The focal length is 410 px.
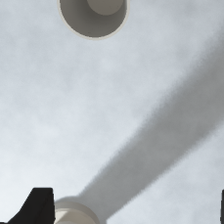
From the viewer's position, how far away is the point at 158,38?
1.696ft

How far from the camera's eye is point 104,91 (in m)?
0.549

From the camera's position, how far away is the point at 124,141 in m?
0.571

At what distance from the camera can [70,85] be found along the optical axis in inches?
21.68

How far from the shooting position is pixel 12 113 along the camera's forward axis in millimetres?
573

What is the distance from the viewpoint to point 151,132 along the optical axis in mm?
562

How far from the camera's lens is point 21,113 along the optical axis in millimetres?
572

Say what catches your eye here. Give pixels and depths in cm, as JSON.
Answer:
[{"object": "cup", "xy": [93, 3], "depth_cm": 50.7}]
